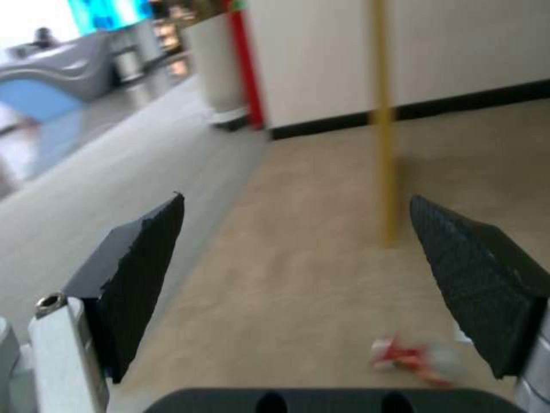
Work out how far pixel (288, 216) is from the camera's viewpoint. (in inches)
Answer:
roughly 35.5 in
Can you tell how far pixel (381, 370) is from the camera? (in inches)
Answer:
roughly 19.2 in
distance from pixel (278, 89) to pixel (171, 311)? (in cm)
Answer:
roughly 85.8 cm
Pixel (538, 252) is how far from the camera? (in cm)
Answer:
roughly 55.7 cm
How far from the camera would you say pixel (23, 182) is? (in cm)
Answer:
roughly 236.0 cm
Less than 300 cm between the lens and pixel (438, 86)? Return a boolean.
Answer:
true
